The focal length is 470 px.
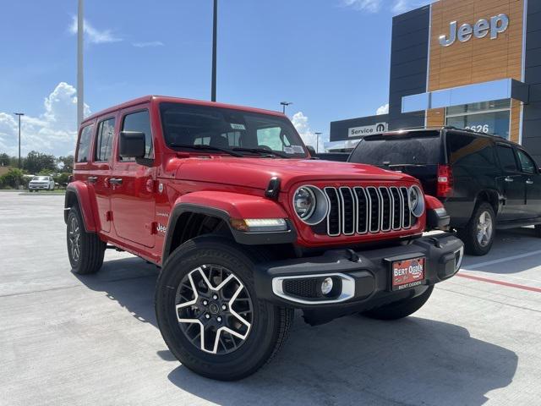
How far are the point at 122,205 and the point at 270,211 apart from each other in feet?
7.54

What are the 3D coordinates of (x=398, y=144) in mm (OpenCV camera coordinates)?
(1934, -887, 7066)

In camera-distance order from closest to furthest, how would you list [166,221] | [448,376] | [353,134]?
[448,376] → [166,221] → [353,134]

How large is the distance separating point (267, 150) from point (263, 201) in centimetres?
169

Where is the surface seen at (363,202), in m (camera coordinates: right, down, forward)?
(0.62, 0.00, 3.12)

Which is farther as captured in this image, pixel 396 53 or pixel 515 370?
pixel 396 53

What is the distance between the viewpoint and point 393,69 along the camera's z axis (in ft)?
78.2

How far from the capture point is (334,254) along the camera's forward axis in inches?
109

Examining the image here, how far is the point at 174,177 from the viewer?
3.66m

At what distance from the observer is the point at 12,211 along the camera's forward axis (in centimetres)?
1619

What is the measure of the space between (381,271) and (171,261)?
136 cm

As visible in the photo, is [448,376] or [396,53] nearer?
[448,376]

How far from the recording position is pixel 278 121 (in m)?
4.89

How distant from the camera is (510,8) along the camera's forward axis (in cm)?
1877

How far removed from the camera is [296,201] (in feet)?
9.37

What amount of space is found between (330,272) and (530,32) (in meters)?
19.7

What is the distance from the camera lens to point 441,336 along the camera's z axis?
3.87 metres

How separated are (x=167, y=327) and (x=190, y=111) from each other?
2.02m

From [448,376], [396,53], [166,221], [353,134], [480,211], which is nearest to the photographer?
[448,376]

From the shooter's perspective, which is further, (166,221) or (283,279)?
(166,221)

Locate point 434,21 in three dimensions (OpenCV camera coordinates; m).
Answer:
(7.63, -8.45, 21.81)

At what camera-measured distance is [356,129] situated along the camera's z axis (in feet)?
92.8

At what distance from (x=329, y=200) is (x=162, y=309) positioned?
4.37 feet
